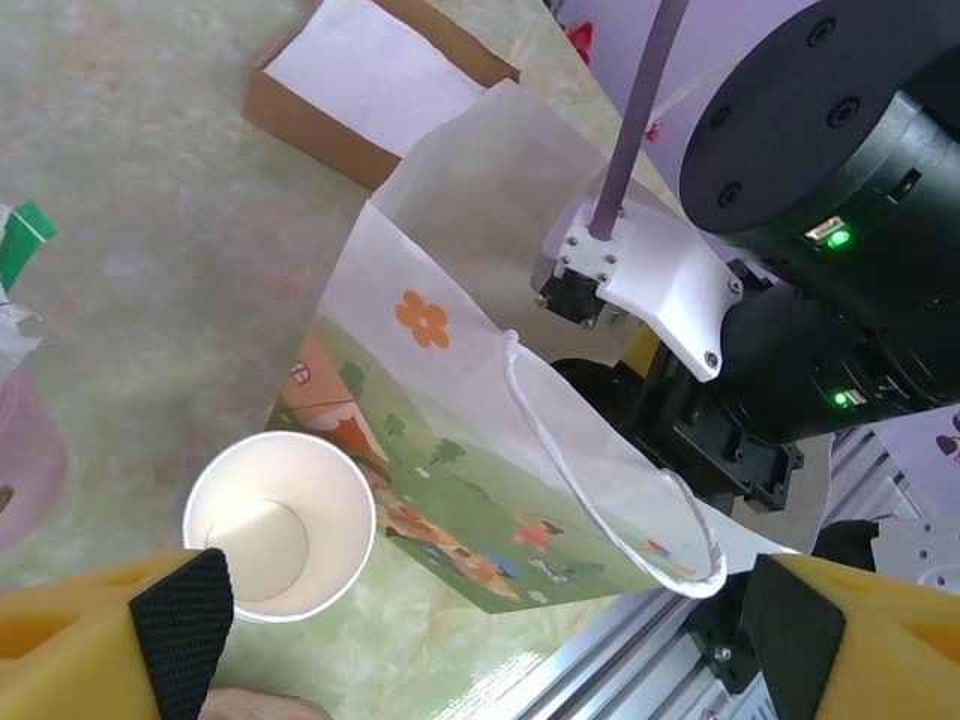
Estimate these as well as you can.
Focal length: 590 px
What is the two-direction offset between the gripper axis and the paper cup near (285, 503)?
left: 12.9 centimetres; down: 19.1 centimetres
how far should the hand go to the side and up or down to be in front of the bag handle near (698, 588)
right: 8.1 centimetres; down: 11.3 centimetres
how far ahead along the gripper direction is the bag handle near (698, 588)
8.6 centimetres
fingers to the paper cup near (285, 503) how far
31.3 centimetres
